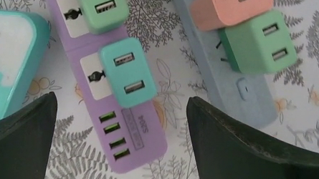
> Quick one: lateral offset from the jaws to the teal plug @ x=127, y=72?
Right 0.3 centimetres.
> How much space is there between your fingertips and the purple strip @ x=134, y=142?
8.0 centimetres.
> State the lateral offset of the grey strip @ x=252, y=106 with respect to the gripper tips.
Right 10.9 centimetres.
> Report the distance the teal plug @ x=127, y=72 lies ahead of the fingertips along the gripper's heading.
2.5 centimetres.
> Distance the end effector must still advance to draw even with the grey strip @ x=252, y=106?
4.5 centimetres.
